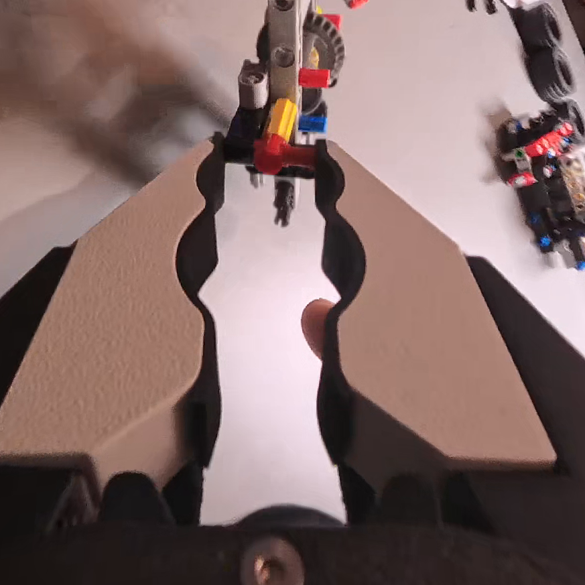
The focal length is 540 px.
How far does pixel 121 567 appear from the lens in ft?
0.180

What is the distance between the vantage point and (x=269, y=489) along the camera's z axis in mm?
190

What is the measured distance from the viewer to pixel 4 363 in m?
0.076

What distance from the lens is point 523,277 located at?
0.360 metres

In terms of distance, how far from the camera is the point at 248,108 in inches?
5.29

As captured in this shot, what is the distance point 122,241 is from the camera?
9.5cm

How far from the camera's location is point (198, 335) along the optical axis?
80 millimetres

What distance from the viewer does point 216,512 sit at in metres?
0.175

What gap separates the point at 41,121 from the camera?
14.6cm
